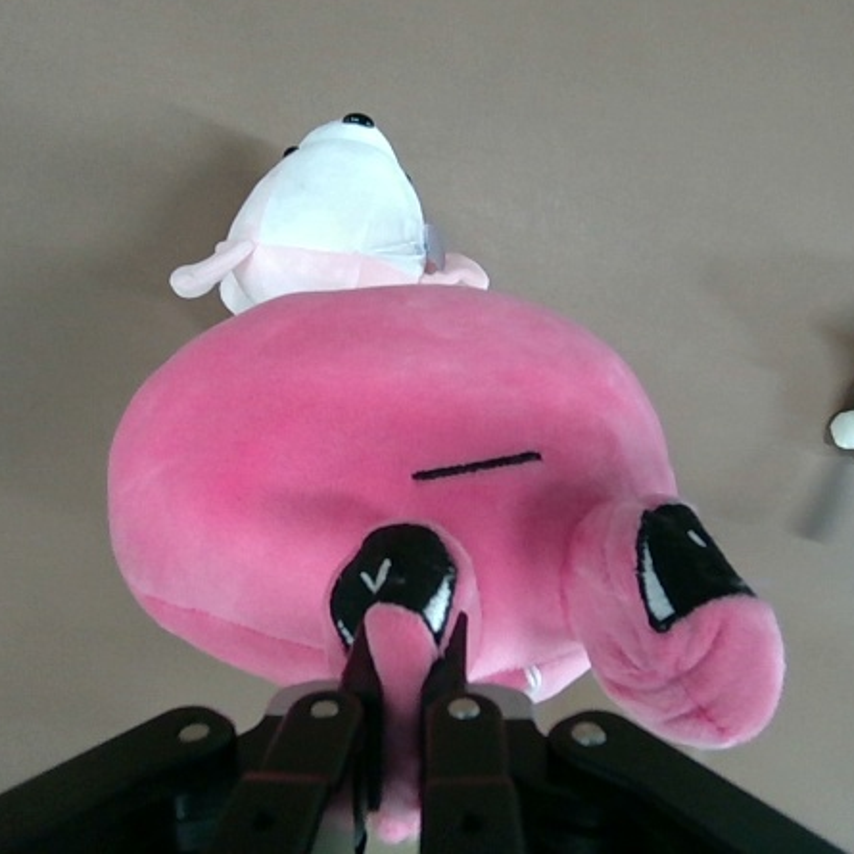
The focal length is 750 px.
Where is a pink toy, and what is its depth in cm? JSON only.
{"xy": [390, 461], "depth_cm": 18.9}
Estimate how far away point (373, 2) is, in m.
0.49
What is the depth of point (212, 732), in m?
0.11
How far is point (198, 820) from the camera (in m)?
0.11
